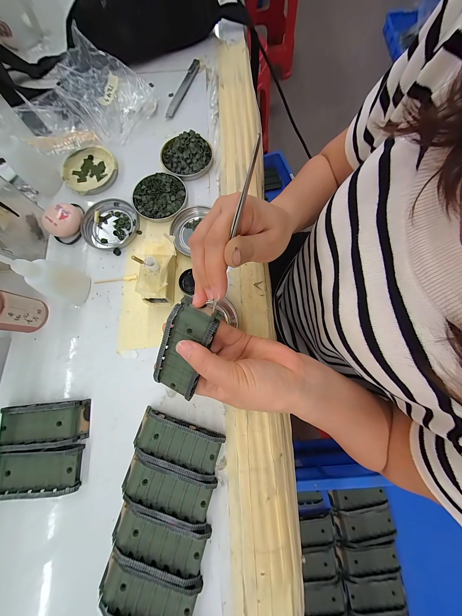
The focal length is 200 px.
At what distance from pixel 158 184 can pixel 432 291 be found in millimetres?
341

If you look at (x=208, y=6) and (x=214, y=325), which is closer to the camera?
(x=214, y=325)

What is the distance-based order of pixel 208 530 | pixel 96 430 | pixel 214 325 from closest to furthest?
pixel 214 325
pixel 208 530
pixel 96 430

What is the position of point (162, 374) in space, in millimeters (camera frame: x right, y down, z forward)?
(-71, 68, 205)

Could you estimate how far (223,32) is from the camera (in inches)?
14.76

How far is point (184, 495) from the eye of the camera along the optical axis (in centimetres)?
21.2

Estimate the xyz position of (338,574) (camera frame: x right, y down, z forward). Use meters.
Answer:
(0.180, 0.446, 0.334)

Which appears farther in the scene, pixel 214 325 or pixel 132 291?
pixel 132 291

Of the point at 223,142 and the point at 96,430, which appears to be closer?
the point at 96,430

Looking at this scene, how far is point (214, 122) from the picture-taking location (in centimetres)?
33.2

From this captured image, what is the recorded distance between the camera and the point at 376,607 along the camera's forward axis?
31.9cm

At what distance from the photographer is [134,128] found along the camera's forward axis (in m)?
0.320

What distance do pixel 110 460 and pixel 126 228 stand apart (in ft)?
0.979

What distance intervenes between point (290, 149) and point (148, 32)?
166.6cm

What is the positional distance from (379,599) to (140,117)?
34.05 inches

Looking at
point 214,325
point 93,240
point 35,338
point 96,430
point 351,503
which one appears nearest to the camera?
point 214,325

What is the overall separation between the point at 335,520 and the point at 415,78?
0.597 m

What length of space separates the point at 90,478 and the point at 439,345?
0.355 m

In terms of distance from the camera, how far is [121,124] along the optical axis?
1.052 ft

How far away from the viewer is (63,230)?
0.276 meters

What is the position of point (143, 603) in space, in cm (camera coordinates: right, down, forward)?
(-8.5, 28.6, 19.3)

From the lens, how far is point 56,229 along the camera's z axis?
0.896 feet

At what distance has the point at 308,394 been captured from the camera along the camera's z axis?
0.171 metres
